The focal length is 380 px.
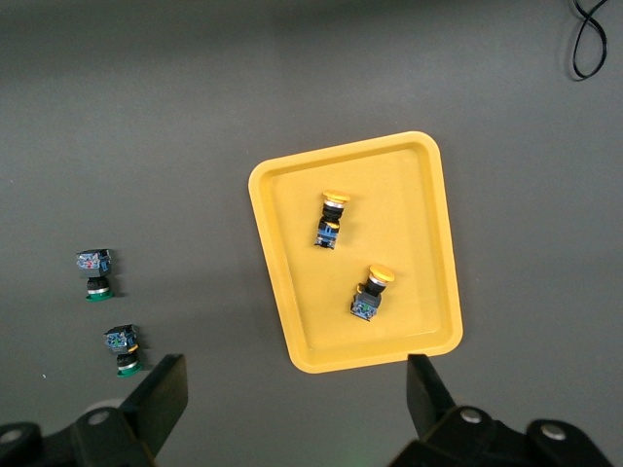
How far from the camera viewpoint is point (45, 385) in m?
0.660

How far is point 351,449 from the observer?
0.651 meters

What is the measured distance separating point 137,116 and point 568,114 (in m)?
0.601

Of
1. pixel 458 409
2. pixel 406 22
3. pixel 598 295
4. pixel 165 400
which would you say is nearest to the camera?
pixel 458 409

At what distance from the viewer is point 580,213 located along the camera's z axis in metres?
0.533

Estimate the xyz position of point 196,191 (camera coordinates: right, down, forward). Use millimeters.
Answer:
(-177, -66, 564)

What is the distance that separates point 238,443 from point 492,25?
0.759 metres

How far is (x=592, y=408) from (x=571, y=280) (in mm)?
225

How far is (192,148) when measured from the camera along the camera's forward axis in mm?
549

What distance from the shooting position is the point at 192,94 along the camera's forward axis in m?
0.531

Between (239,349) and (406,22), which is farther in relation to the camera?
(239,349)

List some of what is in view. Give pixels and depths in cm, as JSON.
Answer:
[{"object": "yellow tray", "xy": [281, 272], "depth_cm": 56.0}]

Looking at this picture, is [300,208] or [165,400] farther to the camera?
[300,208]

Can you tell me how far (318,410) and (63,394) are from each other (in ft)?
1.488

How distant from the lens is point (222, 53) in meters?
0.516

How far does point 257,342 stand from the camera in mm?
615

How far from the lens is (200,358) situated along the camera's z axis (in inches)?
24.75

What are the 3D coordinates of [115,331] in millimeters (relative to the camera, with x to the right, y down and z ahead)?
(-322, 156, 606)
